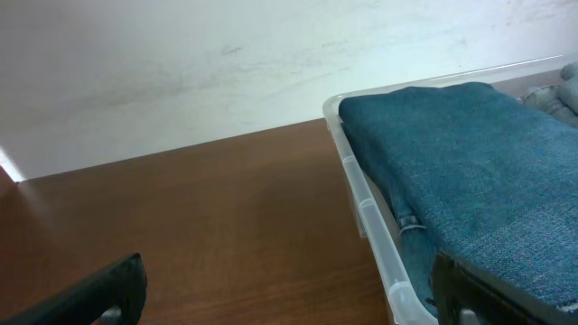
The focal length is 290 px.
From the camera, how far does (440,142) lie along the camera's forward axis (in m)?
0.230

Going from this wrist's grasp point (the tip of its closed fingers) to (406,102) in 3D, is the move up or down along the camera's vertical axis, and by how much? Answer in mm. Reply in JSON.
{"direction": "up", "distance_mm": 93}

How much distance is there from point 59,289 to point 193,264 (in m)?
0.164

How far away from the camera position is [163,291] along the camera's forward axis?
0.310 meters

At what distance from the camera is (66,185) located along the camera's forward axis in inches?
22.92

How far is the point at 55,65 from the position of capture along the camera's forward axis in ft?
1.748

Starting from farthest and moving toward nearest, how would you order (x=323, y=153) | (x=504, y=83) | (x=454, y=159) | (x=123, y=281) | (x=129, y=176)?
(x=129, y=176) > (x=323, y=153) > (x=504, y=83) > (x=454, y=159) > (x=123, y=281)

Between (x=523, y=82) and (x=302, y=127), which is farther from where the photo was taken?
(x=302, y=127)

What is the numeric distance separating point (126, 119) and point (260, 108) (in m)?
0.273

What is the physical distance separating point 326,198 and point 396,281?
0.869 feet

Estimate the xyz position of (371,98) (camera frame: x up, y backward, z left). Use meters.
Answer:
(0.066, -0.300, -0.083)

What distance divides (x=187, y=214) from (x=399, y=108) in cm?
31.9

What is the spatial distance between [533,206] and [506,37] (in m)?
0.570

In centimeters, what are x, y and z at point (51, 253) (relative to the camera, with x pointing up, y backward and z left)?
(-12.5, -40.4, 33.4)

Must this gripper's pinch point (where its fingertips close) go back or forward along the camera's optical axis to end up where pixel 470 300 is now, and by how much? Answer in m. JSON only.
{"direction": "back", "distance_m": 0.021}

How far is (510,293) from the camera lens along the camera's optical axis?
6.4 centimetres

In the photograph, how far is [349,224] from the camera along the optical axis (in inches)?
13.66

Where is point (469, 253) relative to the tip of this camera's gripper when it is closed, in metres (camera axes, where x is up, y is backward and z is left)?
(-0.015, -0.061, -0.097)

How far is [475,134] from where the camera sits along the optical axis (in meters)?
0.232

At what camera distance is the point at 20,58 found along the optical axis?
1.714 feet

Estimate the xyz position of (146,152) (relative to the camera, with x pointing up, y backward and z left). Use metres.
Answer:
(0.025, -0.635, 0.313)

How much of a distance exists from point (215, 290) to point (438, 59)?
0.586 m

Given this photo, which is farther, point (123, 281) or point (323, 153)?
point (323, 153)

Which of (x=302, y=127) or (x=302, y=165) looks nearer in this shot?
(x=302, y=165)

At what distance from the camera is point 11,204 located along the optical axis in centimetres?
55.5

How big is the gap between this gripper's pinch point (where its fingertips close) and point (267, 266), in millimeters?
234

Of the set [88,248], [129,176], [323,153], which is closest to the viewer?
[88,248]
